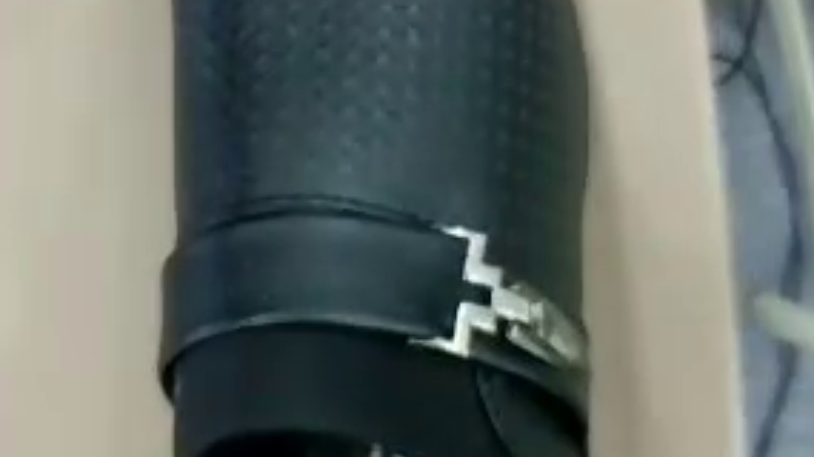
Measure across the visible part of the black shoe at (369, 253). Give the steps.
True size ≈ 8.1 cm
Opposite edges: (177, 250), (577, 258)
Size in pixels = sqrt((577 - 177)^2 + (258 - 250)^2) = 400 px
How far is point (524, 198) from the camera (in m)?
0.202
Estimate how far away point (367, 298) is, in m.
0.175
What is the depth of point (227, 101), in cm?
20.2
